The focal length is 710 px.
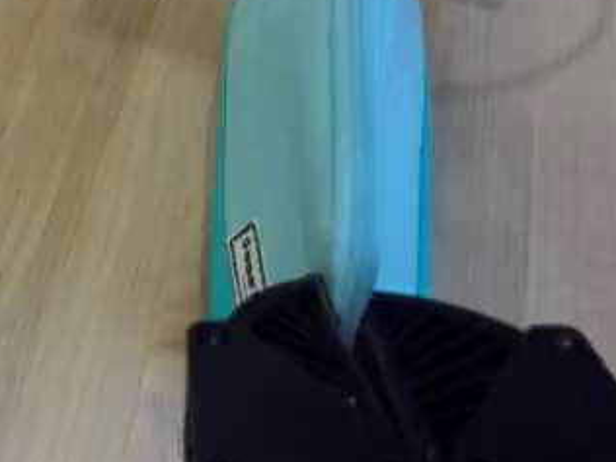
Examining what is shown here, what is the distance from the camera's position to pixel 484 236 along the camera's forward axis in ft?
1.002

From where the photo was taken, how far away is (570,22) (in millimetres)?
361

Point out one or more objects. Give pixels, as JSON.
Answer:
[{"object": "bag", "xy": [320, 92]}]

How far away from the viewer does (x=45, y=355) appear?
10.46 inches

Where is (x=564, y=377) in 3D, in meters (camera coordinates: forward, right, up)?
(0.130, 0.042, -0.025)

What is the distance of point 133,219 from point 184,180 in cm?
2.8

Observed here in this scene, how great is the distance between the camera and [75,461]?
0.250m

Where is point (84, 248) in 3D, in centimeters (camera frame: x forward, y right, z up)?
(28.8, -9.3, -0.7)

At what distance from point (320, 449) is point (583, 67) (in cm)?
28.9

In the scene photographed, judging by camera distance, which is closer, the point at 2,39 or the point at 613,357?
the point at 613,357

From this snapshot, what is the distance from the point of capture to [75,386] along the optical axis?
262 millimetres

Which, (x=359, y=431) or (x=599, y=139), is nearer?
(x=359, y=431)

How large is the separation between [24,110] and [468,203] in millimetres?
203

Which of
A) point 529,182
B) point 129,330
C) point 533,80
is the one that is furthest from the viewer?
point 533,80

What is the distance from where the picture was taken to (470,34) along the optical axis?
354 mm

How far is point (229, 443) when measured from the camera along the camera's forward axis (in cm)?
10.9

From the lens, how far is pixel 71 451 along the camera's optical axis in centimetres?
25.1

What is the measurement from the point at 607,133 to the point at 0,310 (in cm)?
26.8
